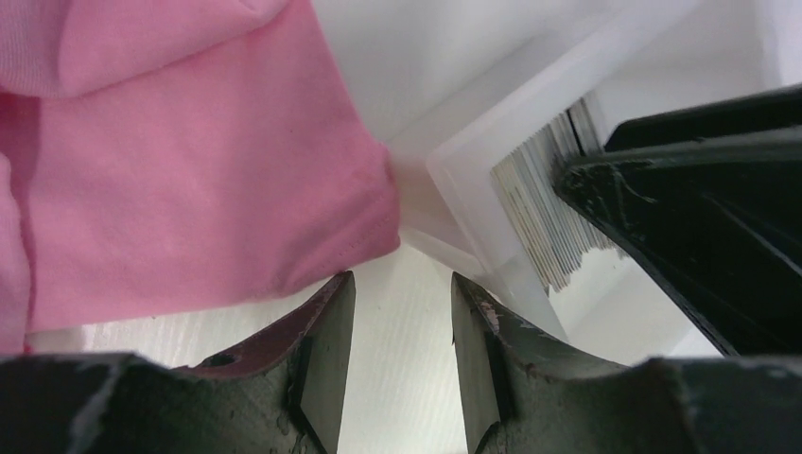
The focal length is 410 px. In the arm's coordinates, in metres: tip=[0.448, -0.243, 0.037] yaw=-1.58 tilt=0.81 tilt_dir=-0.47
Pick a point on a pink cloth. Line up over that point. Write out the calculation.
Pink cloth: pixel (204, 191)
Going straight down, the gripper lands at: (378, 263)
Offset right in the picture: about -0.062 m
Offset up in the picture: about 0.033 m
Picture right, in the arm's axes = (cos(yaw), sin(yaw)) = (cos(-1.58), sin(-1.58)) = (-0.009, -1.000)
Picture up, in the arm's axes = (-sin(yaw), cos(yaw)) = (1.000, -0.009)
Move = offset right * picture right + offset up * picture up = -0.062 * (-0.009, -1.000) + 0.033 * (1.000, -0.009) = (0.034, 0.062) m
Goal = tip + move = (0.448, -0.243) + (0.034, 0.062) = (0.482, -0.181) m
Length of the move = sqrt(0.034^2 + 0.062^2) = 0.071 m
Lined up already (within 0.02 m)? 0.071 >= 0.02, so no
